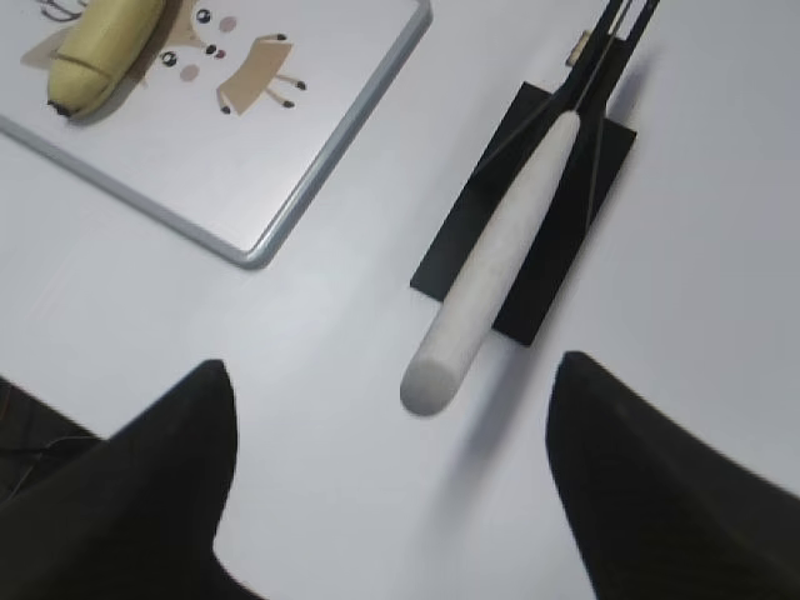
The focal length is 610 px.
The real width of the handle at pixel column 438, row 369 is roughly 1.9 centimetres.
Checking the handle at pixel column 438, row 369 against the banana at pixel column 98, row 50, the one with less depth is the handle.
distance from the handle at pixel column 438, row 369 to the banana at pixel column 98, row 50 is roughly 29.8 centimetres
